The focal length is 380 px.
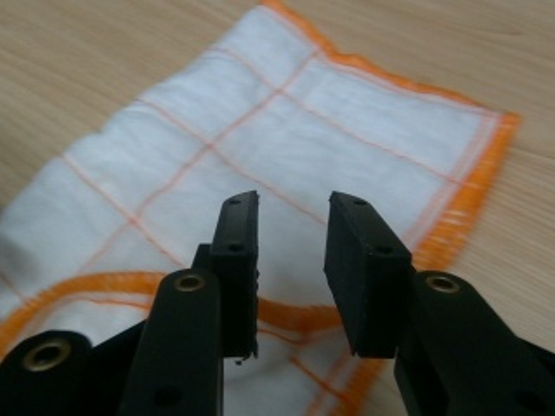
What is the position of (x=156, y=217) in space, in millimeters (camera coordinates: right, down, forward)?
(-45, 4, 137)

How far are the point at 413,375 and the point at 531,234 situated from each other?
11.1cm

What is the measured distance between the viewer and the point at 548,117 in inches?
7.10

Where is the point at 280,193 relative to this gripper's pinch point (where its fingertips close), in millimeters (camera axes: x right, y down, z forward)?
(-2, -12, 31)

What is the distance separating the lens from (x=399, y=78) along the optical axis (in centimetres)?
17.7

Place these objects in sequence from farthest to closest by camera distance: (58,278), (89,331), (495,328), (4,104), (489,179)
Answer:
(4,104), (489,179), (58,278), (89,331), (495,328)

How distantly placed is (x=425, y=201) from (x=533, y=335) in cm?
5.6

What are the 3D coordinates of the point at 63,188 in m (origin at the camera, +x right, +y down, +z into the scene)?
(-0.081, -0.008, 0.138)

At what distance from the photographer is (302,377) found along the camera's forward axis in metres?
0.118

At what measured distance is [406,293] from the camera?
75 millimetres

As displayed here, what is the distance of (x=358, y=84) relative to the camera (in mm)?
174

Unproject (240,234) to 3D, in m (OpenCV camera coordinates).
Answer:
(-0.008, 0.006, 0.080)

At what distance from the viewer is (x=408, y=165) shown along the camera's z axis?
152mm

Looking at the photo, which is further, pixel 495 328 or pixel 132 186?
pixel 132 186

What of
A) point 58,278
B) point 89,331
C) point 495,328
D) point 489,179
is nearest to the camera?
point 495,328

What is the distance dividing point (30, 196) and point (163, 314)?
0.108 m

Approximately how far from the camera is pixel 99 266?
12.9cm

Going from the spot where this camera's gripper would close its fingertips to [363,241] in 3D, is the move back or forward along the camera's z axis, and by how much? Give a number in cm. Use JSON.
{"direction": "back", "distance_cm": 3.4}

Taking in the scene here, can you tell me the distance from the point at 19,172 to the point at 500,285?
0.199 m

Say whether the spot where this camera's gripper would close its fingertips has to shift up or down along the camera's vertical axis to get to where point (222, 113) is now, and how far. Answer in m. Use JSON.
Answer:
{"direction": "up", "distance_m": 0.046}

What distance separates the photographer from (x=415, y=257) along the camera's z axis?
13.3 cm

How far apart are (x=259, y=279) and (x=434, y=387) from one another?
0.238 feet

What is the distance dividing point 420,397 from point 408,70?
17.1cm

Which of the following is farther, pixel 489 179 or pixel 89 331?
pixel 489 179

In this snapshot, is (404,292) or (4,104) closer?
(404,292)

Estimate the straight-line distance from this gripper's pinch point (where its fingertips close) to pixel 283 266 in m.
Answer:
0.023

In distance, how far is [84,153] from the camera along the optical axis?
0.143 meters
